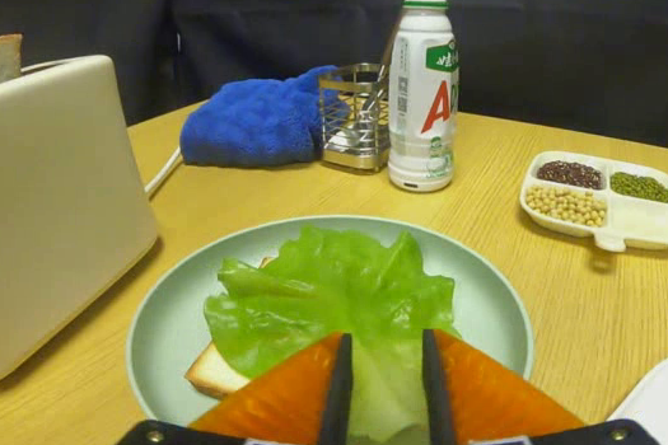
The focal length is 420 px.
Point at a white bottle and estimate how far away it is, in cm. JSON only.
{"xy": [423, 93], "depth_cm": 35.8}
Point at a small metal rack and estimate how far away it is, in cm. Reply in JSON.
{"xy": [354, 116], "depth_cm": 42.5}
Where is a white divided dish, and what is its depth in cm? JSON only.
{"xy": [611, 223], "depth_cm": 30.8}
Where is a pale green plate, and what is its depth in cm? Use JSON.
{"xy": [164, 321], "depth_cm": 18.9}
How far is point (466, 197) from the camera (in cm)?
39.3
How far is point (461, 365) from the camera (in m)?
0.114
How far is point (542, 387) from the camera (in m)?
0.176
